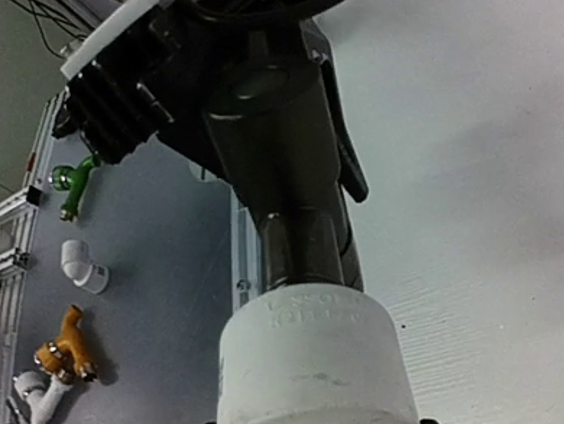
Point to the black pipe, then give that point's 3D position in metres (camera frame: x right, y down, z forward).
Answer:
(305, 249), at (0.006, 0.009, 0.119)

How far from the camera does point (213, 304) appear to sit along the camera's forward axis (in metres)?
0.49

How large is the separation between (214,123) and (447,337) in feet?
1.01

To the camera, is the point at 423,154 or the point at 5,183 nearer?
the point at 423,154

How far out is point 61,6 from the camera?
2.225ft

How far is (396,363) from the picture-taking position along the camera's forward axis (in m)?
0.09

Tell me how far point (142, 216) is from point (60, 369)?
0.21m

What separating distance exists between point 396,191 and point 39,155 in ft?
2.30

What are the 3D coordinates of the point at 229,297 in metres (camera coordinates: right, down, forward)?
(-0.052, 0.083, 0.480)

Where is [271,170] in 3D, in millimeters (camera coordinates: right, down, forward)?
(-3, -10, 116)

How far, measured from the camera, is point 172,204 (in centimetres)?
58.4

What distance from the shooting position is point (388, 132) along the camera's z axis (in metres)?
0.47

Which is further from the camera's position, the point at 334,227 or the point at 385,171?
the point at 385,171

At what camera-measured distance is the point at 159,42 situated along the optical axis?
0.11 metres

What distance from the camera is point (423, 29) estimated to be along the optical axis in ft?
1.66

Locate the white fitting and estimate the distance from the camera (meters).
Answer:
[311, 385], 0.077 meters

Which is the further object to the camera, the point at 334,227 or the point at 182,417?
the point at 182,417

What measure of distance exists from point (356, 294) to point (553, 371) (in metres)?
0.29

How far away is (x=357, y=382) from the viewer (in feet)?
0.26
